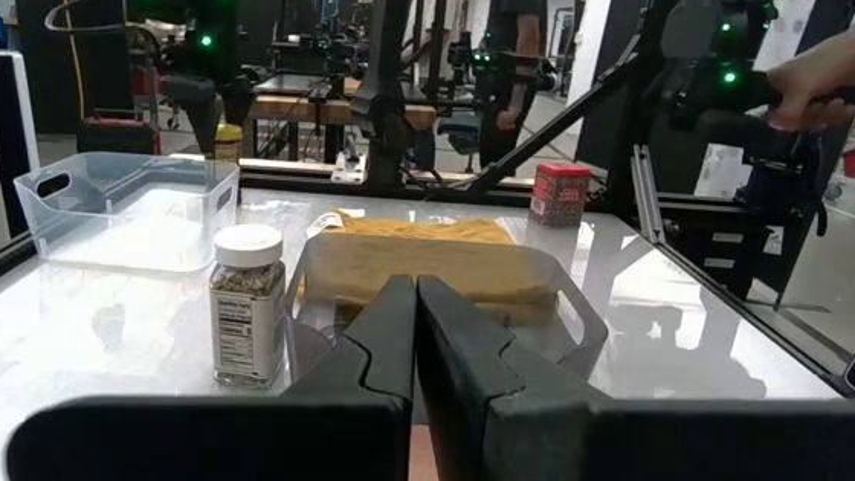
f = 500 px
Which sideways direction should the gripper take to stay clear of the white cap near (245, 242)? right
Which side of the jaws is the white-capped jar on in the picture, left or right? left
